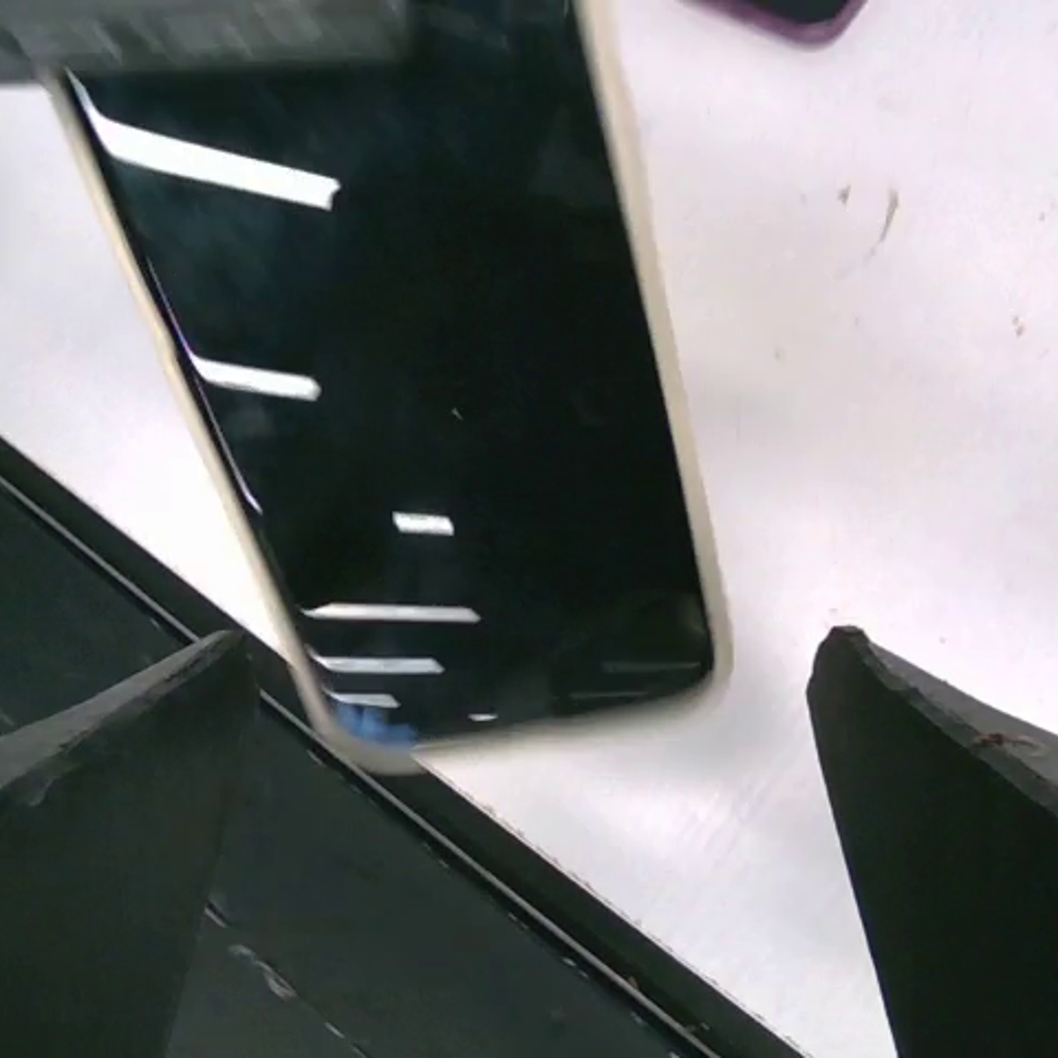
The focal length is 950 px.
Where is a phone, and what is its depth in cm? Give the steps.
Location: (395, 274)
Endpoints: (336, 71), (498, 733)
Size in the image = √((498 - 336)² + (733 - 71)²) = 682 px
True size ≈ 9.7 cm
Depth = focal length × true size / size in the image = 950 × 9.7 / 682 = 13.5 cm
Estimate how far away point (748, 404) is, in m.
0.304
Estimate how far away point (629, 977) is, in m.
0.270
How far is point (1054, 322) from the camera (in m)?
0.285
